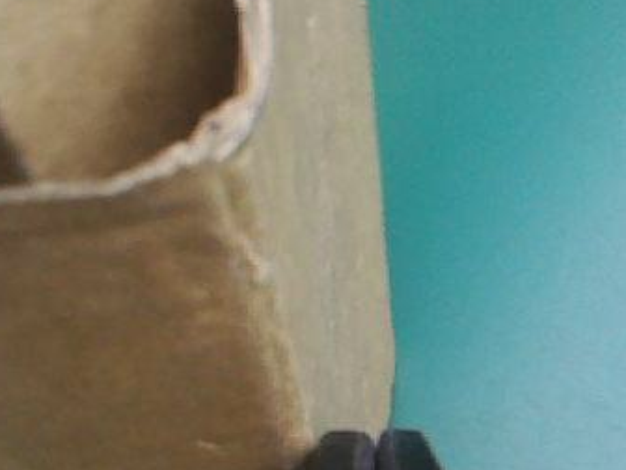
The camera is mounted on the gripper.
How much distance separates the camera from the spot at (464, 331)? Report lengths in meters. approximately 0.273 meters
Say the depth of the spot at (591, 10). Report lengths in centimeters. approximately 32.0 centimeters
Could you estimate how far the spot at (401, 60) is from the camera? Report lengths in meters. approximately 0.323 meters
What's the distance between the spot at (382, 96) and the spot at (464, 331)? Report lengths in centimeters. approximately 9.1 centimeters
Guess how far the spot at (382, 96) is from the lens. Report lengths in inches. approximately 12.5 inches
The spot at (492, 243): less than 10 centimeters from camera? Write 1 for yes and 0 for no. 0
